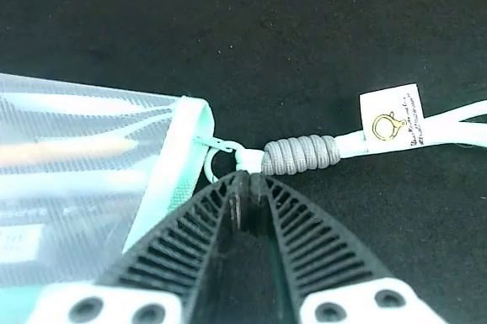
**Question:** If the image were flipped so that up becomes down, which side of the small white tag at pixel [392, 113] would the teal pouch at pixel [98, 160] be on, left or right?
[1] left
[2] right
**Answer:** [1]

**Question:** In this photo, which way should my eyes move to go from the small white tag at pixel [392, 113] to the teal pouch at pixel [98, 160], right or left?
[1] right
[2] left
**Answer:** [2]

